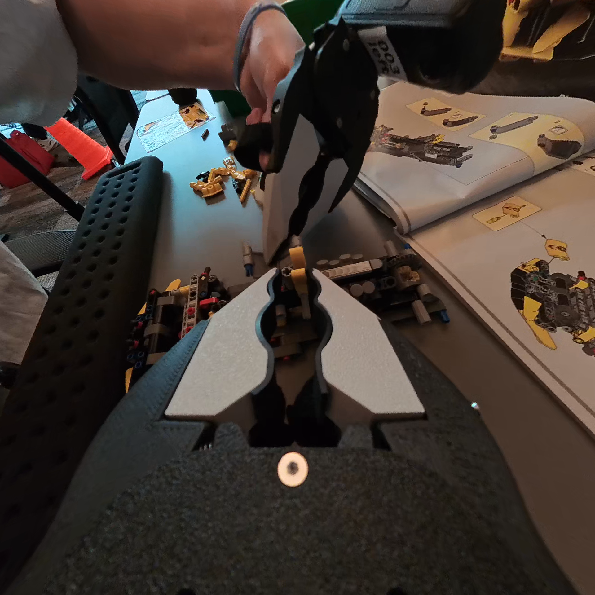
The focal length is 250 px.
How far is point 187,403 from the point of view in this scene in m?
0.07

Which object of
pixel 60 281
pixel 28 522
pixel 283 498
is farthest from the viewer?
pixel 60 281

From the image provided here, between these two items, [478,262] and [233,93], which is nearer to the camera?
[478,262]

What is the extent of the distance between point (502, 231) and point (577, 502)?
0.559 feet

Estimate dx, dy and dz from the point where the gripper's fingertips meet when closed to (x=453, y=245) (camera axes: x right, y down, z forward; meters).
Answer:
(0.125, -0.026, 0.047)

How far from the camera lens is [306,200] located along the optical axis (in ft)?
0.66

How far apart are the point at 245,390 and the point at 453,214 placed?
23.1 cm

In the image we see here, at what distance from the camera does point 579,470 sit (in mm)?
121

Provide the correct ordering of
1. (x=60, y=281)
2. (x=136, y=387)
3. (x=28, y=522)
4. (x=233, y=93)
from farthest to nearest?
1. (x=233, y=93)
2. (x=60, y=281)
3. (x=28, y=522)
4. (x=136, y=387)

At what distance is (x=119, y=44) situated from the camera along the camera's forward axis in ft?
0.72

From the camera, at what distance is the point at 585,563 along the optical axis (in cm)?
10.7

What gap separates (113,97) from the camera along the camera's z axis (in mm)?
1030

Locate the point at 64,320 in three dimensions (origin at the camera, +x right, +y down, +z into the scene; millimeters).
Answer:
(-206, 21, 220)

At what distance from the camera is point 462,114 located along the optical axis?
286 millimetres

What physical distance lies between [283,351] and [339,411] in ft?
0.36

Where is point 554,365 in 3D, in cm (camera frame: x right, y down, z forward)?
(14.9, 3.9, 14.5)

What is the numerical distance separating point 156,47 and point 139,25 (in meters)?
0.02

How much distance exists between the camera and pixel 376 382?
0.07m

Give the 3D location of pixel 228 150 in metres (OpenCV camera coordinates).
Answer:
(-0.102, -0.219, 0.372)

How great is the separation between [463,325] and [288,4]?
468 mm

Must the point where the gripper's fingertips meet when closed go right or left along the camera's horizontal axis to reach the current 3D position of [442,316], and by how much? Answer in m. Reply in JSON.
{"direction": "right", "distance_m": 0.100}

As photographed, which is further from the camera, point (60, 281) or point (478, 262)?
point (60, 281)

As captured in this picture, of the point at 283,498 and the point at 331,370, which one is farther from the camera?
the point at 331,370

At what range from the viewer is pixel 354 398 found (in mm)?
67

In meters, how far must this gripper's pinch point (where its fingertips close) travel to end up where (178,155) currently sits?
0.38

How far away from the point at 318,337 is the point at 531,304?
0.466ft

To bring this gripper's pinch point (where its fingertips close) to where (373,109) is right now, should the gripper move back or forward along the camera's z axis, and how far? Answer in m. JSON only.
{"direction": "forward", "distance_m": 0.047}
